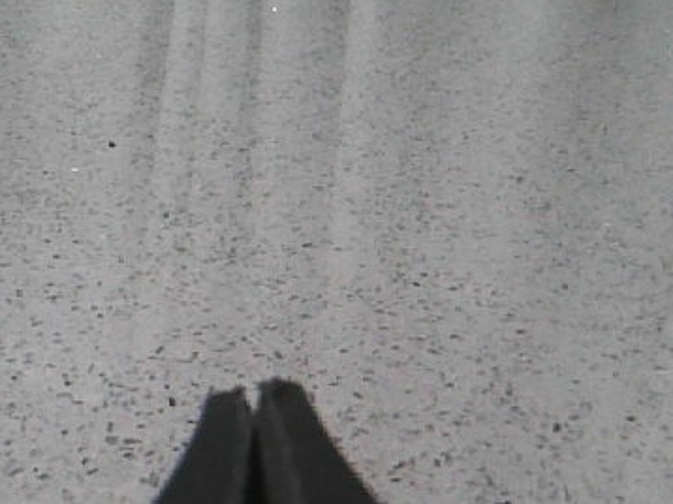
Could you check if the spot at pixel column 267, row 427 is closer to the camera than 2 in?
no
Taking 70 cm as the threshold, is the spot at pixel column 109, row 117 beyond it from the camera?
no
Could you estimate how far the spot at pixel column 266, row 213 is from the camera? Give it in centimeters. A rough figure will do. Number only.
31
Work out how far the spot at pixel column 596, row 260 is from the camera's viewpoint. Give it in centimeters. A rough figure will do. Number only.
30
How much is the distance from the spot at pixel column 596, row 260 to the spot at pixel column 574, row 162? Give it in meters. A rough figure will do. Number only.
0.08
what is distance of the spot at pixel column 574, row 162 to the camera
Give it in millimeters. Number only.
367
